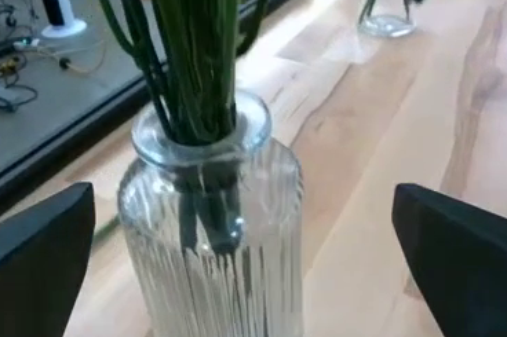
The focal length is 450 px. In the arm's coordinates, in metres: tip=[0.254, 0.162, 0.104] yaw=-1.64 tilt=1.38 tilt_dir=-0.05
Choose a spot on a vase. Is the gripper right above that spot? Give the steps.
Vase: pixel (210, 196)
Going straight down, the gripper lands at: (247, 200)
Offset right in the picture ≈ -0.009 m
Offset up in the picture ≈ -0.004 m
Picture right, in the arm's axes = (cos(yaw), sin(yaw)) = (cos(-1.64), sin(-1.64)) = (-0.069, -0.998)
Picture up, in the arm's axes = (-sin(yaw), cos(yaw)) = (0.998, -0.069)
Move = offset right · picture right + offset up · picture up = -0.009 · (-0.069, -0.998) + (-0.004) · (0.998, -0.069) = (-0.003, 0.009) m
Target = tip + move = (0.254, 0.162) + (-0.003, 0.009) = (0.251, 0.171) m
Length of the move = √((-0.003)² + 0.009²) = 0.009 m
Lined up (within 0.02 m)? 0.009 < 0.02, so yes
